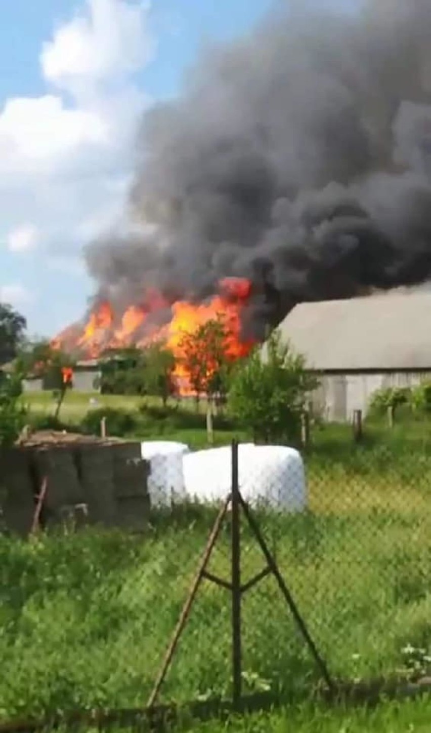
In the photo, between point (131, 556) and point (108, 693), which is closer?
point (108, 693)

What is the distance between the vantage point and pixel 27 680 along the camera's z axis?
6.31m

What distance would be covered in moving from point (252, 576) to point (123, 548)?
1.22m

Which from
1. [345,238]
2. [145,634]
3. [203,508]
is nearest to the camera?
[145,634]

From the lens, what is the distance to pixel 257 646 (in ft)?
23.0

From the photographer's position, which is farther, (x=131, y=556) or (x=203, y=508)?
(x=203, y=508)

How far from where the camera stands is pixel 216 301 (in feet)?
218

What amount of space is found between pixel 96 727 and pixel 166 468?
876cm

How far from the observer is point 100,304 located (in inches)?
3078

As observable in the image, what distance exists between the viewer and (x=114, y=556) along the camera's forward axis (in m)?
9.66

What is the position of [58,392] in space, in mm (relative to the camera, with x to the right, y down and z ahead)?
(-6784, 1136, 50125)

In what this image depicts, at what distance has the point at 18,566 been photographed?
9117 millimetres

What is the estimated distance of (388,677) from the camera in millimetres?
6648

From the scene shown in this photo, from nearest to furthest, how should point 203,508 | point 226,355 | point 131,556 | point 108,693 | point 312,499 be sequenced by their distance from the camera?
point 108,693, point 131,556, point 203,508, point 312,499, point 226,355

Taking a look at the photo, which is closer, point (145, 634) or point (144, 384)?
point (145, 634)

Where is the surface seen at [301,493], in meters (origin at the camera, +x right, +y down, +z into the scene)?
(1.05, 1.54, 14.14)

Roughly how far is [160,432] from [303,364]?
19.1 feet

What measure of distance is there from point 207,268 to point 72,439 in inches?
2217

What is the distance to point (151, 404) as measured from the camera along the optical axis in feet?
143

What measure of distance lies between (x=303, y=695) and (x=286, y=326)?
4882cm

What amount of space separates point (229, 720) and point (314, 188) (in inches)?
2512

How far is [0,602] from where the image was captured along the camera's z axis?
27.1 feet

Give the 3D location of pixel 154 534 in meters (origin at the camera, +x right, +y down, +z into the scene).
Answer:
(-0.59, 1.62, 11.18)
